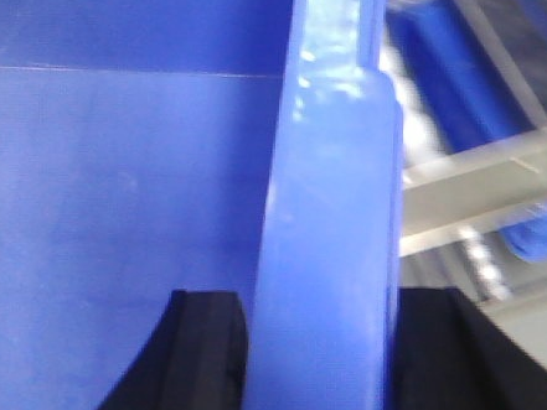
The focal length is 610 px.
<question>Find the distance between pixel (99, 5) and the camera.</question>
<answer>about 244 millimeters</answer>
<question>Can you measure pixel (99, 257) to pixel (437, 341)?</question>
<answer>about 200 millimeters</answer>
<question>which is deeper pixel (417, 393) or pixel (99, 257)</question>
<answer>pixel (99, 257)</answer>
